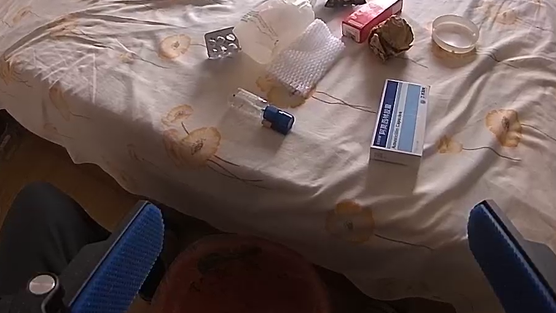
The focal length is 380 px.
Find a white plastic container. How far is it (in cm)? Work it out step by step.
Location: (278, 19)
Opposite edges: (257, 5), (291, 43)
Size in the image = √((291 - 257)² + (43 - 5)²) = 51 px
Physical size ≈ 8.2 cm
Depth = focal length × physical size / size in the image = 380 × 8.2 / 51 = 61.1 cm
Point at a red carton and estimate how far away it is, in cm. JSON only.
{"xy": [359, 23], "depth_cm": 63.6}
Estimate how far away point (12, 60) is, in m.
0.662
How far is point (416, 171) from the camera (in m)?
0.463
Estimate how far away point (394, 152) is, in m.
0.458
